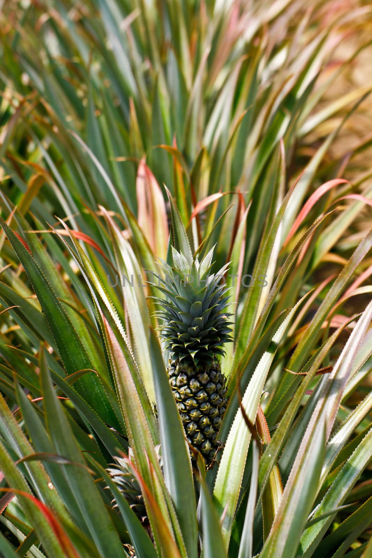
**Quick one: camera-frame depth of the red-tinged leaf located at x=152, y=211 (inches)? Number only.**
47.2

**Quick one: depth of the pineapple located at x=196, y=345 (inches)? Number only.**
32.3

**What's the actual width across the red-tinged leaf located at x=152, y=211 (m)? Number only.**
0.048

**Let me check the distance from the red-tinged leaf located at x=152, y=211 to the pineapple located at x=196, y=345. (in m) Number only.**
0.438

